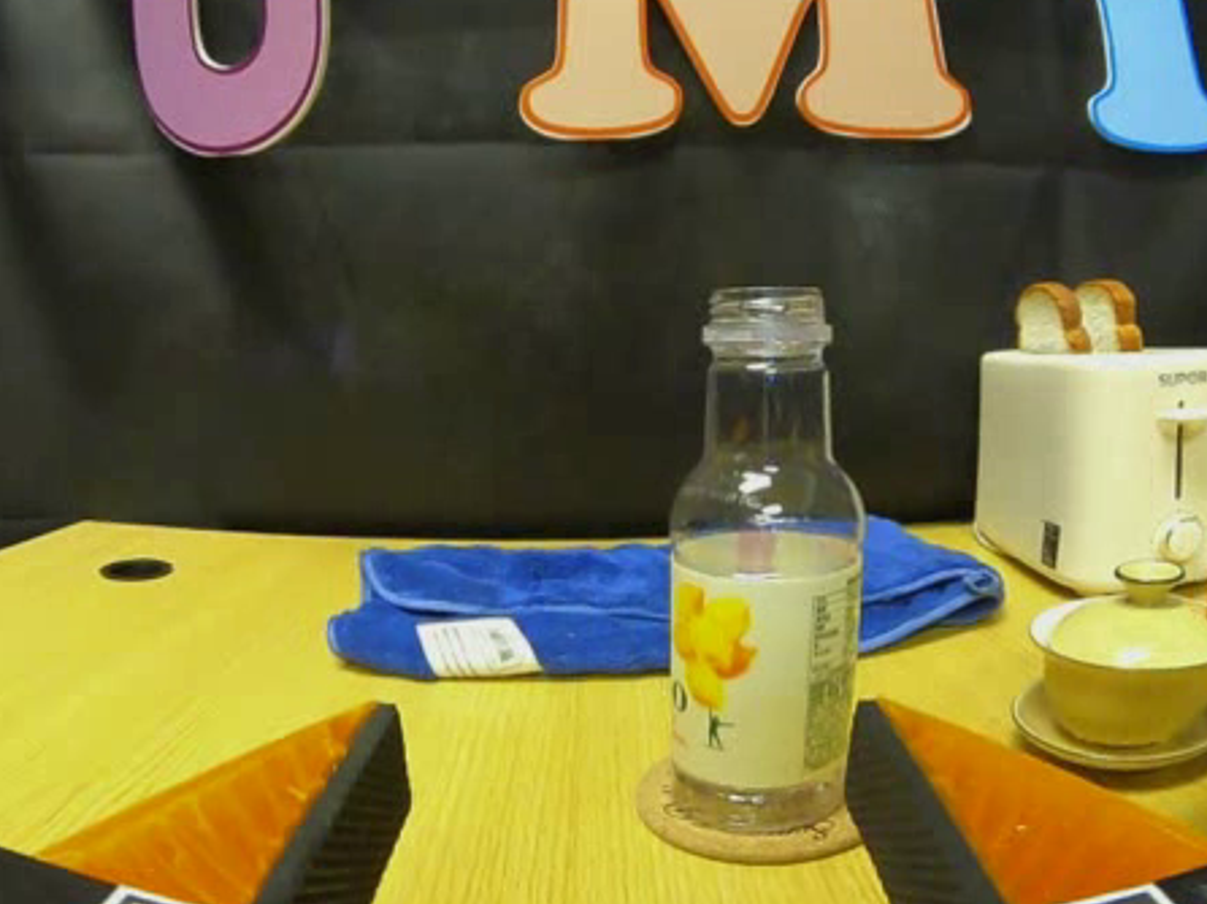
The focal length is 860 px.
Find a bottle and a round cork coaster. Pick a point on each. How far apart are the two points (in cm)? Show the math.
Bottle: at (769, 521), depth ≈ 23.5 cm
Round cork coaster: at (815, 837), depth ≈ 22.9 cm
Offset across the image ≈ 12.4 cm
Depth offset = 23.5 - 22.9 = 0.6 cm
Straight-line distance = sqrt(offset across the image^2 + depth offset^2) = sqrt(12.4^2 + 0.6^2) = 12.4 cm
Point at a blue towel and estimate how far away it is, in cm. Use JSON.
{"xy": [577, 594], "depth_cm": 44.4}
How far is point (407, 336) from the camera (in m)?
0.611
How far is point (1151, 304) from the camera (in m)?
0.620
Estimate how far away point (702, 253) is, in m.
0.607
